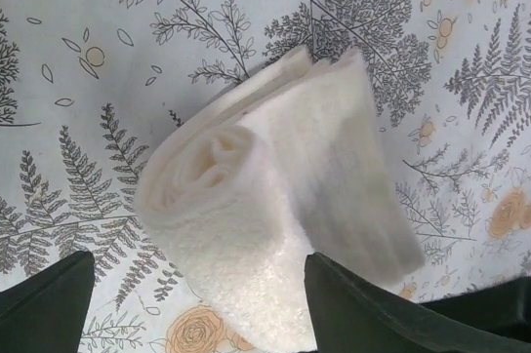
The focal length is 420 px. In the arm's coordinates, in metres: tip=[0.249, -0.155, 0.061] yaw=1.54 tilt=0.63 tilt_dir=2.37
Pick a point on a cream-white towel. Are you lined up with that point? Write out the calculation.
Cream-white towel: pixel (268, 203)
Where the gripper would land if lowered straight down: (182, 244)
Gap right in the picture ≈ 0.029 m
Gap up in the picture ≈ 0.017 m
Picture right, in the arm's axes = (cos(yaw), sin(yaw)) = (cos(1.54), sin(1.54)) = (0.031, 1.000)
Picture up, in the arm's axes = (-sin(yaw), cos(yaw)) = (-1.000, 0.031)
Move = gap right × picture right + gap up × picture up = 0.029 × (0.031, 1.000) + 0.017 × (-1.000, 0.031) = (-0.016, 0.030) m
Goal = tip + move = (0.249, -0.155) + (-0.016, 0.030) = (0.233, -0.125) m
Distance to move = √((-0.016)² + 0.030²) = 0.034 m
Lined up (within 0.02 m)? 0.034 ≥ 0.02, so no
